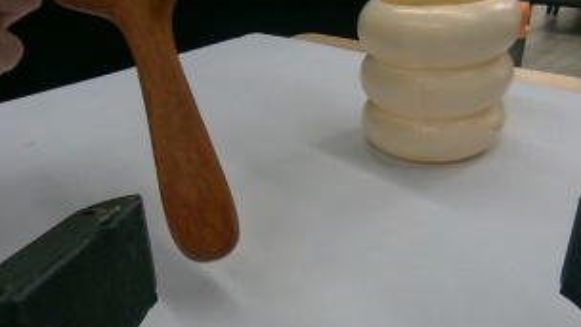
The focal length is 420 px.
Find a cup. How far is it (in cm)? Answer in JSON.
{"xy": [438, 73], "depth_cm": 25.0}
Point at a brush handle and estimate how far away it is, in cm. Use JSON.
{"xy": [182, 148], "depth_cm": 16.7}
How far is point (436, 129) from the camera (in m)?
0.270
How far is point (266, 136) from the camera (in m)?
0.346
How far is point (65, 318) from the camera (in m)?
0.063
